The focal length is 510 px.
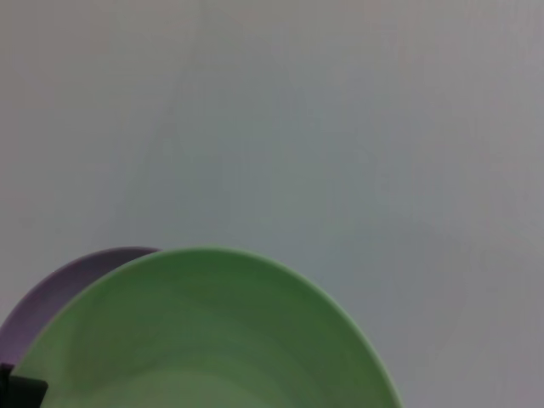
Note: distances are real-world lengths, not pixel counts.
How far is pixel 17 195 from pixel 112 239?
132mm

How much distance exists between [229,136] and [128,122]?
12.8 centimetres

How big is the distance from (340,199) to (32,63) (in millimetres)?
429

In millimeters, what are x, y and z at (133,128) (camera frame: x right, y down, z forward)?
(-177, -94, 632)

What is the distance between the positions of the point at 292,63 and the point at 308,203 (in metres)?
0.18

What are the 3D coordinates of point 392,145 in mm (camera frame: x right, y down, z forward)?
(128, -66, 576)

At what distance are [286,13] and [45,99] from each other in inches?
12.59

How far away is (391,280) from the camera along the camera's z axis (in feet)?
1.78

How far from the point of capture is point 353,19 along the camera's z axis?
621mm

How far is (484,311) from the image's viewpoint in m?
0.52

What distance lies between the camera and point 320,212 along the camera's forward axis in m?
0.57

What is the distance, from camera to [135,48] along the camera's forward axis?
0.66 metres

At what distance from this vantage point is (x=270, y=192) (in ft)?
1.93

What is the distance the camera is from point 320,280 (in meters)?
0.56

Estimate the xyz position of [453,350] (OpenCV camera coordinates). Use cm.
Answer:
(17.5, 14.5, 51.7)

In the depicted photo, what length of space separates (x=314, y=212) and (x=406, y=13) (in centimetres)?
26.1

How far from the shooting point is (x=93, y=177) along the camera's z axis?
24.42 inches

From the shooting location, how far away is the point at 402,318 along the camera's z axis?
0.53 metres
